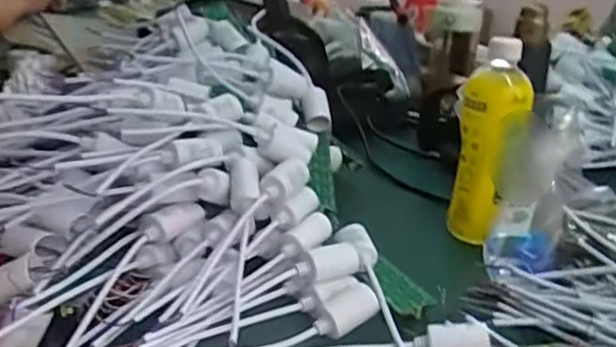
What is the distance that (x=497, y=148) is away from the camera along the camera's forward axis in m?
0.614

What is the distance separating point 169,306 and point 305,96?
289 mm

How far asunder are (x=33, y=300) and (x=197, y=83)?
28.4cm

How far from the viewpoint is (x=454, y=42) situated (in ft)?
3.398

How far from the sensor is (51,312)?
1.602 ft

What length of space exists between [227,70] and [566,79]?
0.437 meters

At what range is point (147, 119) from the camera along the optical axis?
1.955ft

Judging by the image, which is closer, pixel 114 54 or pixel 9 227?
pixel 9 227

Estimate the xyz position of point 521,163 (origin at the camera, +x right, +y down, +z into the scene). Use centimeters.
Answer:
(21.0, -1.0, 63.1)

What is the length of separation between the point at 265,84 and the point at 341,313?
27.4 centimetres

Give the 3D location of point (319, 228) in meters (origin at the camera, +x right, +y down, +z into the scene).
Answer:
(0.010, 0.049, 0.570)

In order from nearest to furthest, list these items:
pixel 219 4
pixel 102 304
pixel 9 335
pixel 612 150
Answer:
pixel 9 335, pixel 102 304, pixel 219 4, pixel 612 150

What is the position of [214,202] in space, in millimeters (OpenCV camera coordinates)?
(-82, 25, 563)

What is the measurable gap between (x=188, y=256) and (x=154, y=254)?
4.3 centimetres

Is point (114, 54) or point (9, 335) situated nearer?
point (9, 335)

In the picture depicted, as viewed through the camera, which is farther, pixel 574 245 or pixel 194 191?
pixel 574 245

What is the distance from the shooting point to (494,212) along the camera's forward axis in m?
0.616

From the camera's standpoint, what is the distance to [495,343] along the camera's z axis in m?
0.459

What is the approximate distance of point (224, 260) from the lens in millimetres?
531

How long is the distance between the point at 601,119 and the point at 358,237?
435mm

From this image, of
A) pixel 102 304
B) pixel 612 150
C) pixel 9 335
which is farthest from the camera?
pixel 612 150

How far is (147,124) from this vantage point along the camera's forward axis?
1.975 feet

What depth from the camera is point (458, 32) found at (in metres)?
1.017
